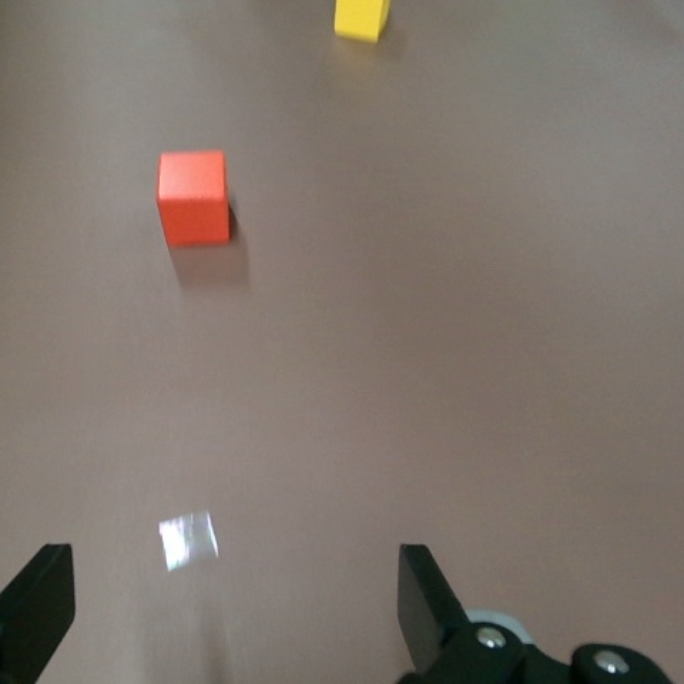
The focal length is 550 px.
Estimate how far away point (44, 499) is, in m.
0.327
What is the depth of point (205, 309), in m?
0.402
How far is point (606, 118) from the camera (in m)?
0.522
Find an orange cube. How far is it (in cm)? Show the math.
Location: (193, 205)
Opposite edges: (190, 153), (195, 244)
Apparent span = sqrt((195 - 190)^2 + (244 - 153)^2) = 91 px
Real span ≈ 6.7 cm
Depth = focal length * real span / apparent span = 550 * 6.7 / 91 = 40.5 cm
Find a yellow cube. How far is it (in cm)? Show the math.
Location: (358, 24)
Opposite edges: (335, 21), (385, 21)
Apparent span = 385 - 335 = 50 px
Real span ≈ 5.3 cm
Depth = focal length * real span / apparent span = 550 * 5.3 / 50 = 58.3 cm
